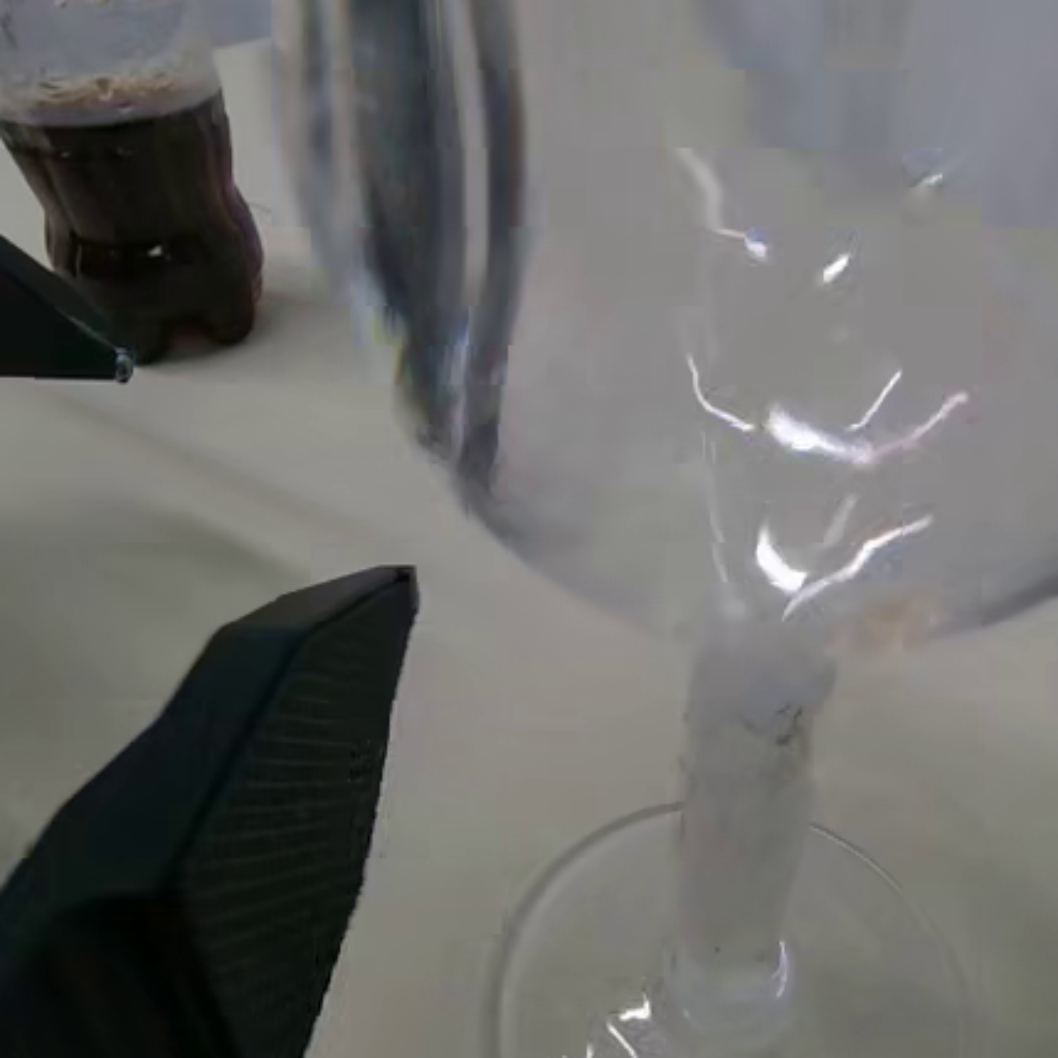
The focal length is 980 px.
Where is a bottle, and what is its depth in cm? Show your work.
Pixel: (87, 48)
Opposite edges: (15, 160), (215, 78)
Size in the image = sqrt((215 - 15)^2 + (160 - 78)^2) = 216 px
True size: about 6.3 cm
Distance from the camera = focal length * true size / size in the image = 980 * 6.3 / 216 = 28.6 cm
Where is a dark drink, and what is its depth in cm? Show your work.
Pixel: (154, 233)
Opposite edges: (112, 121), (169, 338)
Size in the image = sqrt((169 - 112)^2 + (338 - 121)^2) = 224 px
True size: about 6.5 cm
Distance from the camera = focal length * true size / size in the image = 980 * 6.5 / 224 = 28.4 cm
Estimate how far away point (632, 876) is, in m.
0.163
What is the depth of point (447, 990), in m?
0.152
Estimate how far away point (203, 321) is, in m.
0.311
